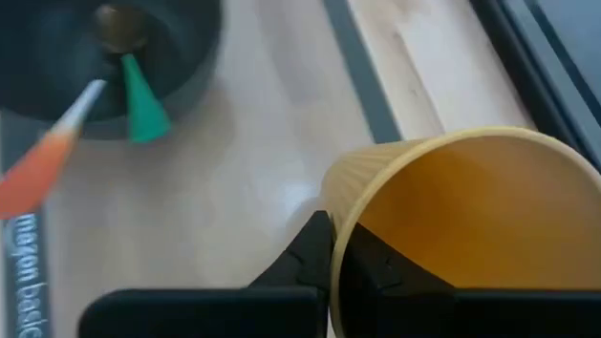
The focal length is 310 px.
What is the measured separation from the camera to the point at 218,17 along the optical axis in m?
0.19

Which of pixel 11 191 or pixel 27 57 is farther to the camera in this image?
pixel 27 57

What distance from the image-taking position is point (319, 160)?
0.806ft

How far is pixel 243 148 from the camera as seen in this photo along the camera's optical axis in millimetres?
240

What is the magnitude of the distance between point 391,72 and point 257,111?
5.05 inches

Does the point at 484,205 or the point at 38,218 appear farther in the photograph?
the point at 38,218

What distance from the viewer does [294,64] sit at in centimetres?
27.0

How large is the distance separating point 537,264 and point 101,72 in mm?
276

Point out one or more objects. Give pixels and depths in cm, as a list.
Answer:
- green utensil (139,101): 15.7 cm

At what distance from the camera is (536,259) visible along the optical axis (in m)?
0.10

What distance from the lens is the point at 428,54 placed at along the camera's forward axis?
0.968ft

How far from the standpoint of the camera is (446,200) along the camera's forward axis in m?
0.13

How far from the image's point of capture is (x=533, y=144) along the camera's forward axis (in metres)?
0.08

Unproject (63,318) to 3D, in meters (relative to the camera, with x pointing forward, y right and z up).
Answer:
(0.189, -0.145, -0.092)

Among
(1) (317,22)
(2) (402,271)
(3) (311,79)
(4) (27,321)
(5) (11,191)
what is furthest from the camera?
(1) (317,22)

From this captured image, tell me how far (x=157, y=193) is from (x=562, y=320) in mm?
227

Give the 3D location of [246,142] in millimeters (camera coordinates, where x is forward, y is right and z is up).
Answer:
(242, -41, 20)

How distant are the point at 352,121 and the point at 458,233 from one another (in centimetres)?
15.2
